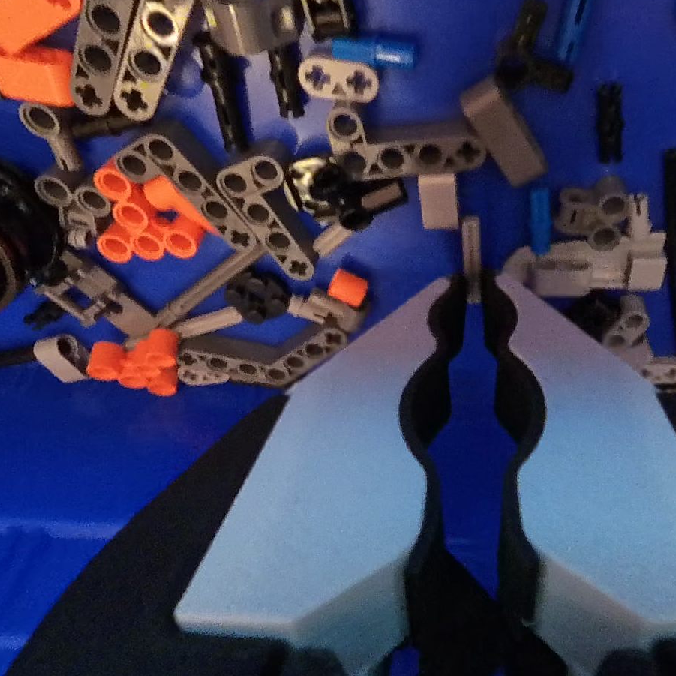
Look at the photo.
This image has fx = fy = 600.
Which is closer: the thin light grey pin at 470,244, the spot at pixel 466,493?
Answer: the thin light grey pin at 470,244
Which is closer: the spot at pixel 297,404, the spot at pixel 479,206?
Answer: the spot at pixel 297,404
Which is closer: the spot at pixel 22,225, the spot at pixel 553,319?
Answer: the spot at pixel 553,319
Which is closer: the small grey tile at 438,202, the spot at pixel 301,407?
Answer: the spot at pixel 301,407
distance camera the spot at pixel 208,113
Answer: about 13.8 cm
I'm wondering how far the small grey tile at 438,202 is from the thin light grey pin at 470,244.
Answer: about 1.4 cm
